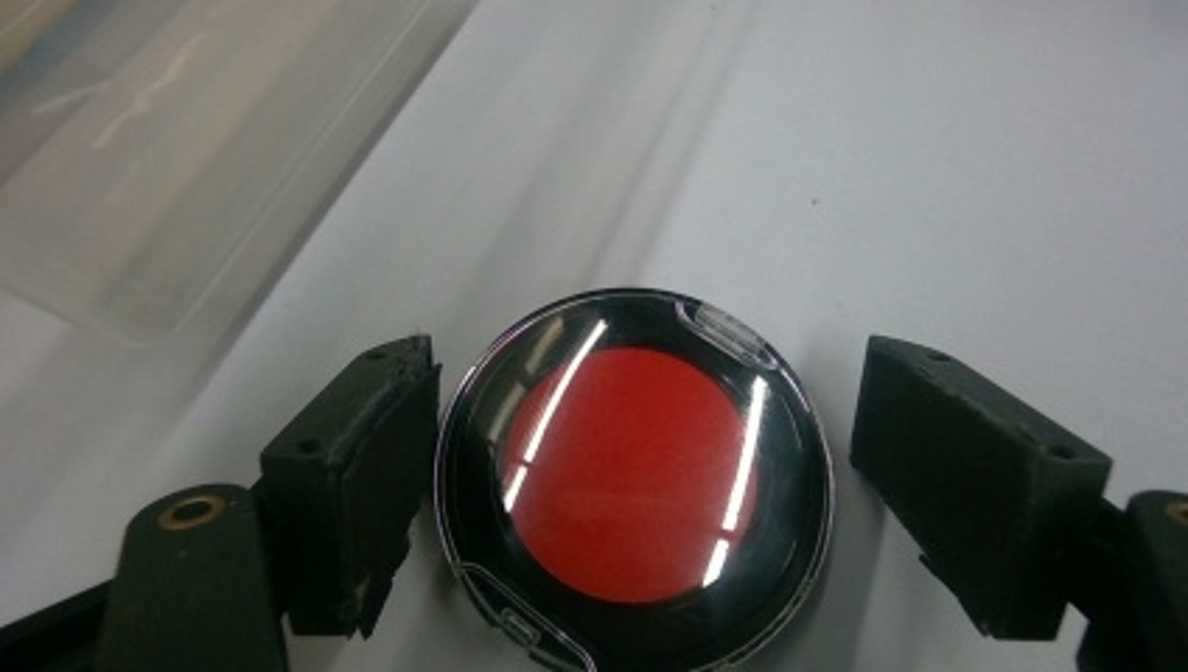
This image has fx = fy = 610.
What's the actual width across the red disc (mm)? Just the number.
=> 34
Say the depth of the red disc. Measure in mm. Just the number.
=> 84
